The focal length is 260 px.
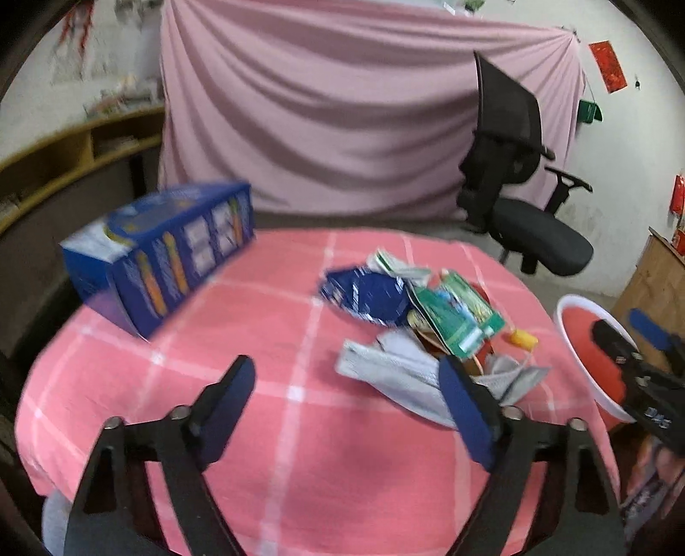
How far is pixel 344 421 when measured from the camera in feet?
0.478

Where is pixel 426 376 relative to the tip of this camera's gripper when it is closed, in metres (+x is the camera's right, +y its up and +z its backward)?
(0.049, -0.018, -0.015)

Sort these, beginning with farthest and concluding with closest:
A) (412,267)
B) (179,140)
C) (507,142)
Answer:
(179,140) → (507,142) → (412,267)

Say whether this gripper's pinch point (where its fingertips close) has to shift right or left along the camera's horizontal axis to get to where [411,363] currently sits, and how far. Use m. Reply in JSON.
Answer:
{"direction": "right", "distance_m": 0.042}

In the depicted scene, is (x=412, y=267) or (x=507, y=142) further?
(x=507, y=142)

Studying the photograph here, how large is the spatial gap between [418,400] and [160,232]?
0.214 metres

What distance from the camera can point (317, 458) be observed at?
126mm

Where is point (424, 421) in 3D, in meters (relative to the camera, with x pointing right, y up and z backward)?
(0.051, -0.085, -0.147)

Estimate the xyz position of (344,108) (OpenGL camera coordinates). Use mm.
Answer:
(4, 665, -804)

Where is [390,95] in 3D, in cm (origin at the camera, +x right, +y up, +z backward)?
(17.3, 71.7, -77.2)

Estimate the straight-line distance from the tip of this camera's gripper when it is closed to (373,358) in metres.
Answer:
0.035

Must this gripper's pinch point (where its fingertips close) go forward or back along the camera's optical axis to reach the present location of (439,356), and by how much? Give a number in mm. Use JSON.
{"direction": "forward", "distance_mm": 40}

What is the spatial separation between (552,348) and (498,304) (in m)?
0.091

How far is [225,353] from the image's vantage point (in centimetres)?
17.3

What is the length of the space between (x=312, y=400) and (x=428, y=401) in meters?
0.072

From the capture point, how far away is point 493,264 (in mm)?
372

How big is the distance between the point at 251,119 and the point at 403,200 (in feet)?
2.273

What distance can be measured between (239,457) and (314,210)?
3.331 feet

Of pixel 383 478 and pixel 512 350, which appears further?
pixel 512 350

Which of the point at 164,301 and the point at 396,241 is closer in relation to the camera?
the point at 164,301

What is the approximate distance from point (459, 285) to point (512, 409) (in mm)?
154

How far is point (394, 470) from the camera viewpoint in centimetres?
12.2

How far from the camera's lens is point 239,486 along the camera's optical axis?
0.104 metres

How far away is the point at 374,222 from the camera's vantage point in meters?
1.195

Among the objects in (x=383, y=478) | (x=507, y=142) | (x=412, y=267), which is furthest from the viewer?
(x=507, y=142)

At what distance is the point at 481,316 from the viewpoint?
193 mm

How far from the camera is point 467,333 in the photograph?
16.6 cm
